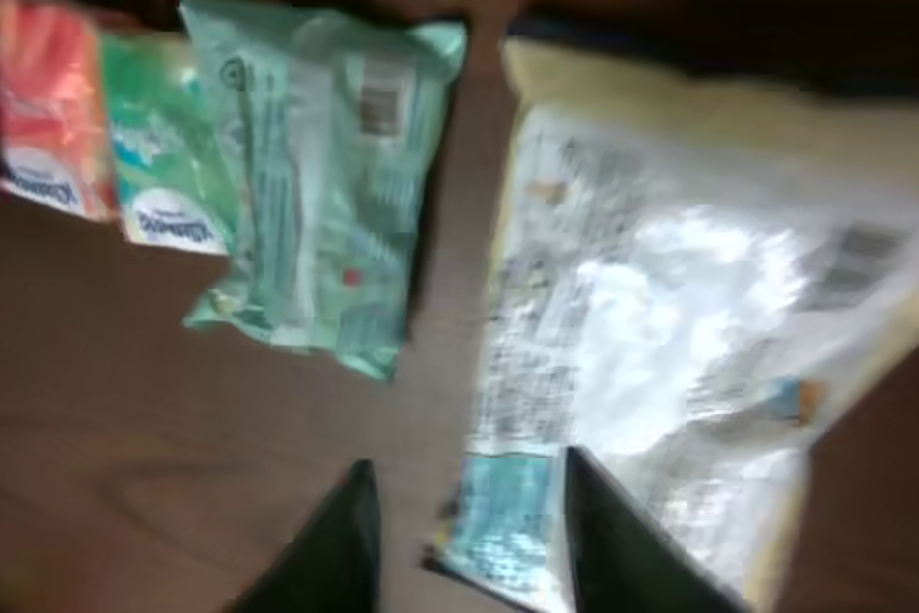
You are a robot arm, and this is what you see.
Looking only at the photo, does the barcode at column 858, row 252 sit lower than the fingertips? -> no
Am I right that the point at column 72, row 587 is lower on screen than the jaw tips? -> yes
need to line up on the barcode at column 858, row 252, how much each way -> right 101 millimeters, then up 21 millimeters
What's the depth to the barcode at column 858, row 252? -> approximately 143 millimeters
